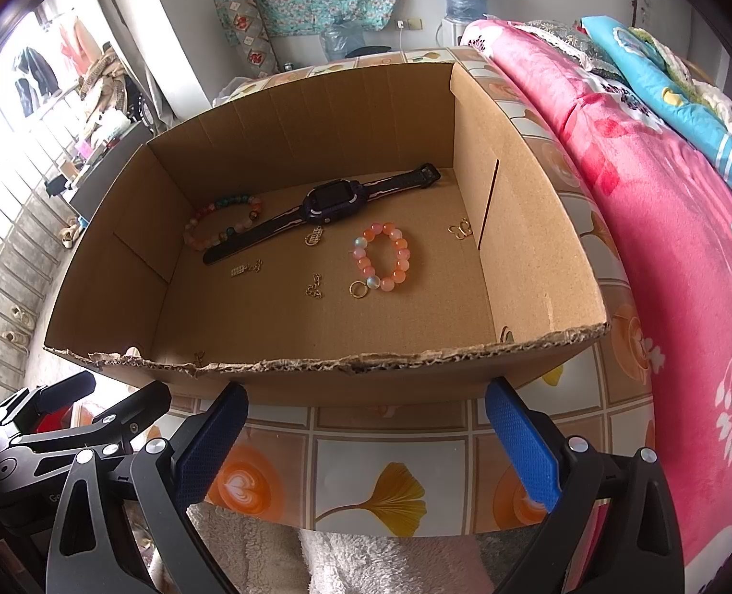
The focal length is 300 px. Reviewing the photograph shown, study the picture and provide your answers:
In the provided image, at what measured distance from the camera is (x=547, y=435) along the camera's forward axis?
0.217 feet

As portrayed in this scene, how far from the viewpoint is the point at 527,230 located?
0.392 ft

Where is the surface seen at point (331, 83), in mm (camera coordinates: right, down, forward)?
(-26, -168, 186)

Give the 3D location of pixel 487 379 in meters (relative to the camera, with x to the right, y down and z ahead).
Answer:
(0.047, 0.032, 0.104)

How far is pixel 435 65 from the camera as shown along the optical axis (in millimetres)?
166

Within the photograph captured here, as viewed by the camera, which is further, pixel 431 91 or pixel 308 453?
pixel 431 91

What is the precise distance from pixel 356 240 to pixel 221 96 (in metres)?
1.74

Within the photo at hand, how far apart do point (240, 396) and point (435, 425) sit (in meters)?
0.12

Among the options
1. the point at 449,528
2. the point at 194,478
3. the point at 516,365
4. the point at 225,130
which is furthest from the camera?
the point at 225,130

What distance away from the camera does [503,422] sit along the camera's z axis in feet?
0.29

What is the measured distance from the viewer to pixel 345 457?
162mm

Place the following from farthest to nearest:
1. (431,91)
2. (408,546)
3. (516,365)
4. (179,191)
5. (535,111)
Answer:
(535,111)
(179,191)
(431,91)
(408,546)
(516,365)

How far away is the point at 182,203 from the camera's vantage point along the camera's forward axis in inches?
10.70

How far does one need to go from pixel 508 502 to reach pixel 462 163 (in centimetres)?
24.8

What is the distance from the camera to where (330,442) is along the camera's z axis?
16.7 centimetres

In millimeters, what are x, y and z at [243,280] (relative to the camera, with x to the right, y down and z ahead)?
(-104, -14, 236)

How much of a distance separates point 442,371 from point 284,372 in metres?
0.05

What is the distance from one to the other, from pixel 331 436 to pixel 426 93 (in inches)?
10.16

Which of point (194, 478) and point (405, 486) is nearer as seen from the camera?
point (194, 478)

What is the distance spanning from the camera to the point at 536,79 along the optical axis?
0.34 metres

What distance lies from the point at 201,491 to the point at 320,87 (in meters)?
0.26

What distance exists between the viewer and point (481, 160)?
0.17 m
